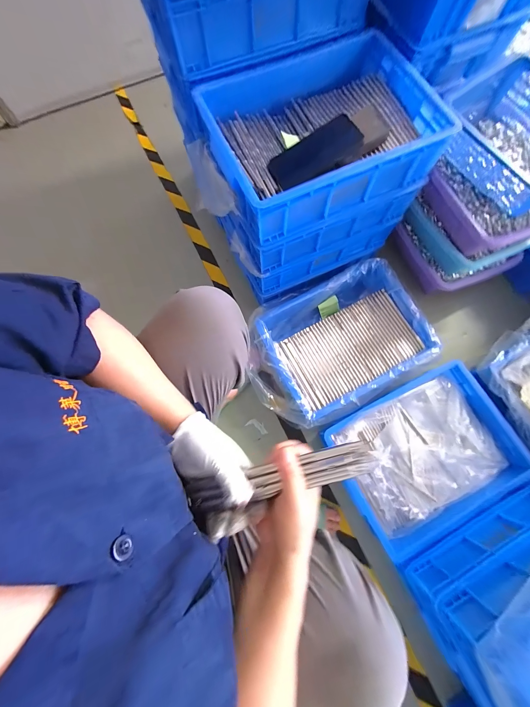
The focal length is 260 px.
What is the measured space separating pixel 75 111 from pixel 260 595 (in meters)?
1.636

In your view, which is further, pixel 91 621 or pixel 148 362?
pixel 148 362

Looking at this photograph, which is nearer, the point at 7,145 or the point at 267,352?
the point at 267,352

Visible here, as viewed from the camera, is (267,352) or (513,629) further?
(267,352)

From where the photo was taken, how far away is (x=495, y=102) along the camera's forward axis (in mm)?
585

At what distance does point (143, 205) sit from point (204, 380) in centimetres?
98.2

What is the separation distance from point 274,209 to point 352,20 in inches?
17.89

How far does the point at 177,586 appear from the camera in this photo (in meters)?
0.184

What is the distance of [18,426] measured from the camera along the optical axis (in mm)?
156

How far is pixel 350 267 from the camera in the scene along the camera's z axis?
74.3 cm

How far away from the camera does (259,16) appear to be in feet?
1.585

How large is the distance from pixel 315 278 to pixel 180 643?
74.4 centimetres

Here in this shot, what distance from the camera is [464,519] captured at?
58.4 cm

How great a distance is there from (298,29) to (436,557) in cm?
113.5

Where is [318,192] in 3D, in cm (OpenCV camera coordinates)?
(9.4, -28.3, 45.7)

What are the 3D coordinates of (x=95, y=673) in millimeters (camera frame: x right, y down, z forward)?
(-86, 162, 132)

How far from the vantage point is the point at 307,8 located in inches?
19.66

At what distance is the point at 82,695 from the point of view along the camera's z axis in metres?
0.124

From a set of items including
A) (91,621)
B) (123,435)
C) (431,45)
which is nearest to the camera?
(91,621)

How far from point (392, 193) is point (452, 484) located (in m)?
0.671

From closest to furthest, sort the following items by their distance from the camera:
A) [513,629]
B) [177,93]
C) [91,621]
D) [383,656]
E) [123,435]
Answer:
[91,621], [123,435], [383,656], [513,629], [177,93]

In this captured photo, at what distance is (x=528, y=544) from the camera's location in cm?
47.2

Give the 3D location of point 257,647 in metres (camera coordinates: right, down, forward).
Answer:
(-0.007, 0.254, 0.224)
